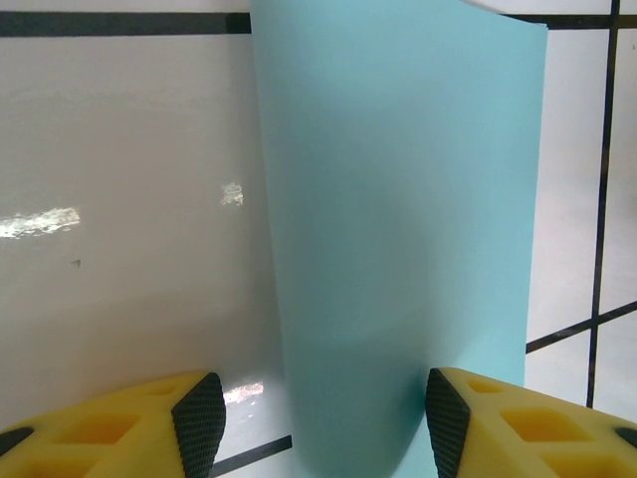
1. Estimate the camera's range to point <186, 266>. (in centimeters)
8 cm
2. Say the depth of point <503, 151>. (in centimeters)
11 cm
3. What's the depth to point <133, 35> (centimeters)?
7 cm
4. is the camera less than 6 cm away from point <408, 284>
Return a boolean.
false
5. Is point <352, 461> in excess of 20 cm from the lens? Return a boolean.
false
